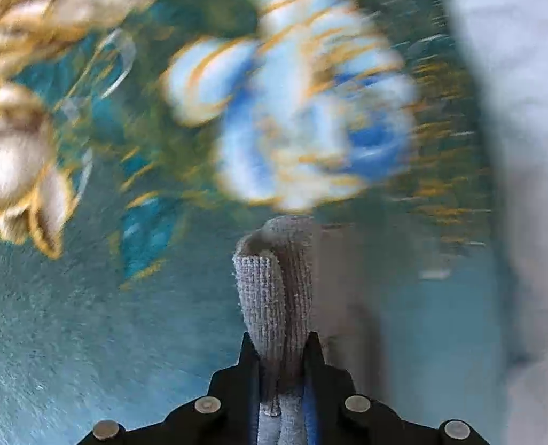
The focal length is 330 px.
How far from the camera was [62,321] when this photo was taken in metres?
0.158

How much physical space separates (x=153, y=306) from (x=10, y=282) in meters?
0.093

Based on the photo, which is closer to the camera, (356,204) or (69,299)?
(69,299)

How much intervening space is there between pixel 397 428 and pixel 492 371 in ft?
1.077

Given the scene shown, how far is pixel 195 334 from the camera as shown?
0.186m

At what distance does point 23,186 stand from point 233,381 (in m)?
0.170

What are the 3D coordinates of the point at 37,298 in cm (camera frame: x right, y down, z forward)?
(-13.9, 4.1, 15.3)

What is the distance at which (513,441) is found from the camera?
0.938ft

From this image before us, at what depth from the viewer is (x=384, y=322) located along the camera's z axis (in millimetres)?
235

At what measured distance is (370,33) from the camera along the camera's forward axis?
260 mm

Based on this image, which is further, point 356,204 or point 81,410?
point 356,204

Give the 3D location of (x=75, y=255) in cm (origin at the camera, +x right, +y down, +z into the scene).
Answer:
(-11.5, 1.7, 16.6)

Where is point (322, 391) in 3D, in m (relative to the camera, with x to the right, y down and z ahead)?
(0.013, 0.046, 0.082)

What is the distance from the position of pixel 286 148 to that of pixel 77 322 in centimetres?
17.3

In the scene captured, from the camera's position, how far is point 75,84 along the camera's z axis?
17.2 cm

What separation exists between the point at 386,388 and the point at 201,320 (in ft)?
0.527

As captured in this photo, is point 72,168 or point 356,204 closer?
point 72,168

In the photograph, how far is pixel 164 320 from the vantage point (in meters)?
0.181

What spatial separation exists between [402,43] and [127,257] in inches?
12.10

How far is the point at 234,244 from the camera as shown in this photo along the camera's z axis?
0.660ft

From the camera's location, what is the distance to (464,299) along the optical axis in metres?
0.271
